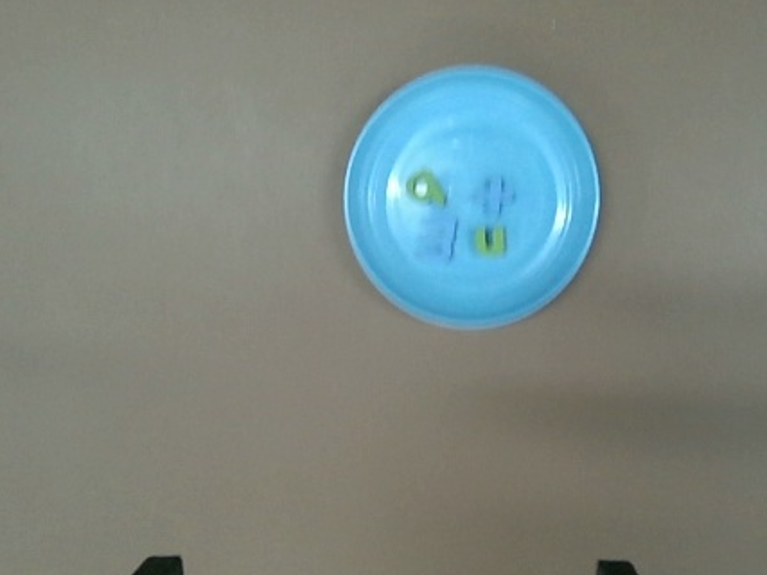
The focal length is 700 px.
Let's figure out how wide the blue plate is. My estimate is 200 millimeters.
